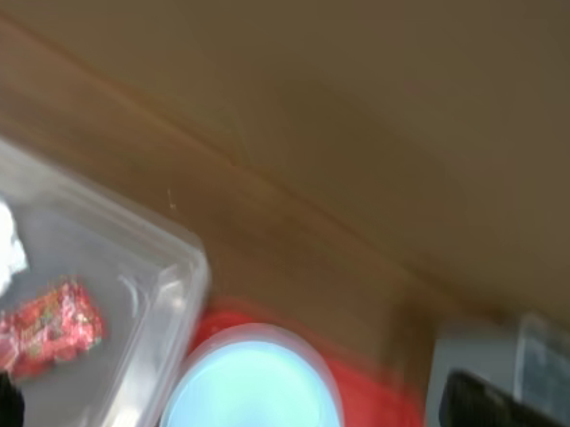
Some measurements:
Along where the gripper points, the separation between its tips and the red snack wrapper is 19.9cm.
The side-to-side move that centers the gripper on the red snack wrapper is 14.9cm left.
